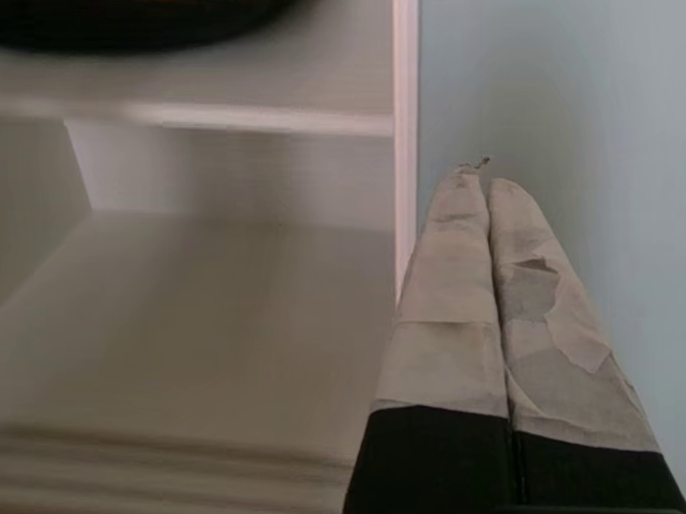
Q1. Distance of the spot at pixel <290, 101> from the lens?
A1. 49.8 cm.

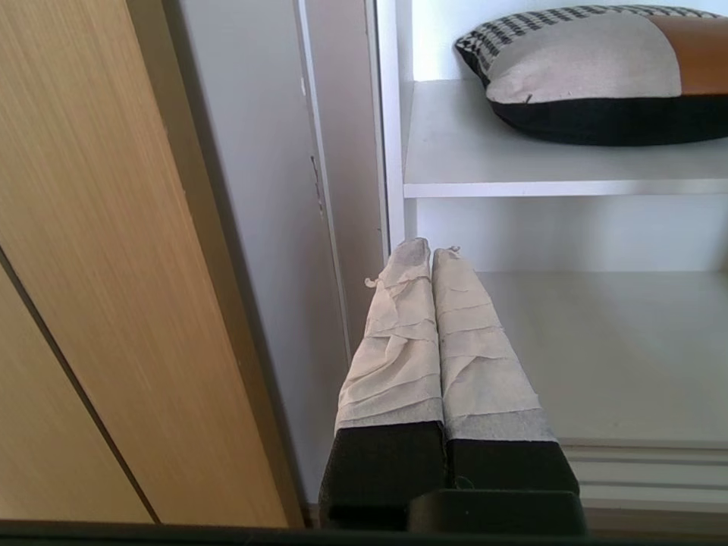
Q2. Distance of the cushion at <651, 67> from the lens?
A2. 44.1 cm.

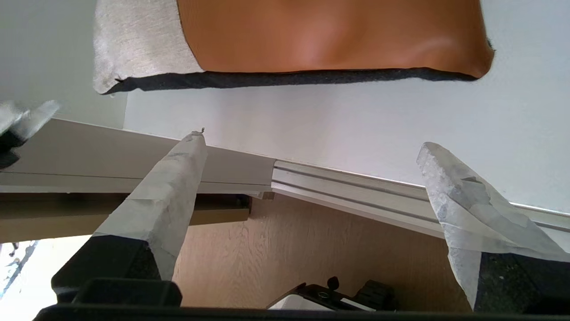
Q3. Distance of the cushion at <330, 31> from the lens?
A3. 17.0 cm.

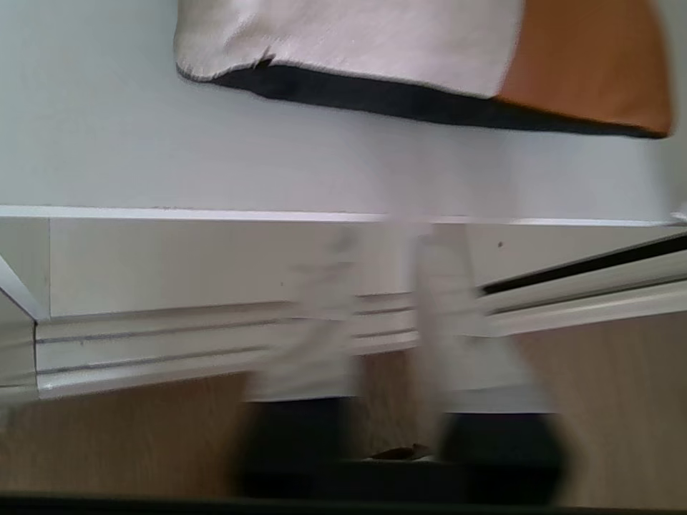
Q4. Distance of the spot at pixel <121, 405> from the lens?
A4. 71.9 cm.

